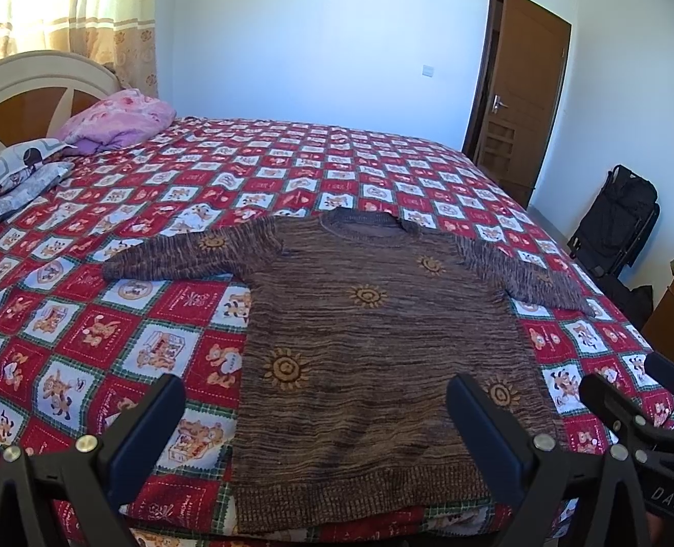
> Which of the spot at pixel 122,145 and the spot at pixel 213,278 is at the greater distance from the camera? Answer in JSON.
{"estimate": "spot at pixel 122,145"}
> Tell me the depth offset from the spot at pixel 352,433 to the brown sweater located at 374,347. [m] Answer in JSON.
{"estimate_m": 0.085}
> Is the spot at pixel 136,77 or is the red checked bed located at 82,326 the farther one from the camera? Answer in JSON.
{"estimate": "spot at pixel 136,77"}
> How far is the spot at pixel 172,61 from me, looking through this camera, in m? Answer in JSON.
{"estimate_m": 1.874}
> What's nearer the camera in this picture, the spot at pixel 164,416 or the spot at pixel 182,334? Answer in JSON.
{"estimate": "spot at pixel 164,416"}
